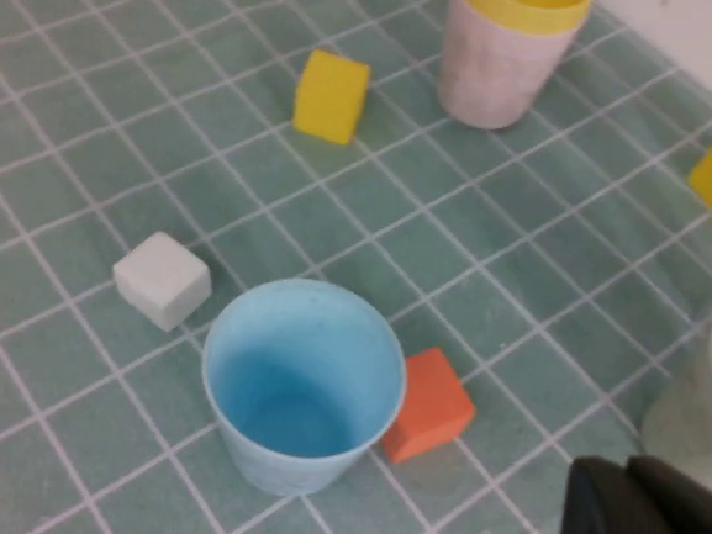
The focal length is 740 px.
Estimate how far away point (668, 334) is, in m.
0.42
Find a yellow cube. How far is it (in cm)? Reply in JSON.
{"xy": [332, 85], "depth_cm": 43.6}
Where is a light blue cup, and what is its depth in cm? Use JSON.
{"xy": [305, 364], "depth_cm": 34.3}
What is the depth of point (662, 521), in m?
0.09
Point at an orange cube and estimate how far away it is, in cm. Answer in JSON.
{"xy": [439, 410], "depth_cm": 33.7}
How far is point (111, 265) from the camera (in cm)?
39.7
